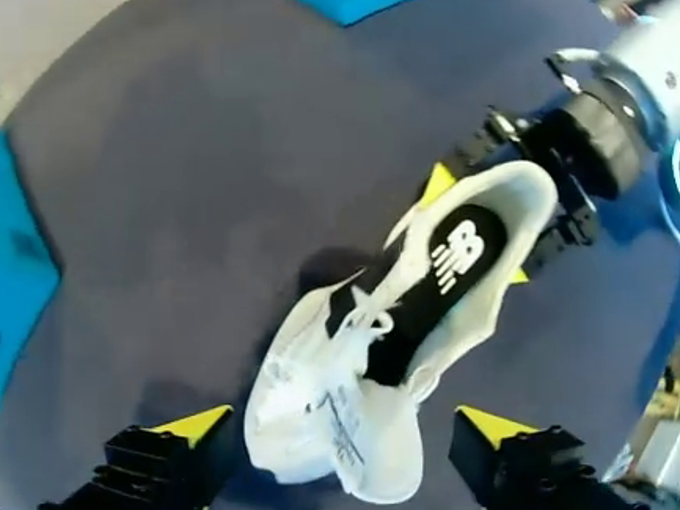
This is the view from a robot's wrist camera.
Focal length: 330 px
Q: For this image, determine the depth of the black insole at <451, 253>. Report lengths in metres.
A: 0.251 m
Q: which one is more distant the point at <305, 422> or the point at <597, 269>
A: the point at <597, 269>
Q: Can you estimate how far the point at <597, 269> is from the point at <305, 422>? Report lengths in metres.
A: 0.354 m
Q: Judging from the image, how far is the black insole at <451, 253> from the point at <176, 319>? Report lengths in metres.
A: 0.237 m
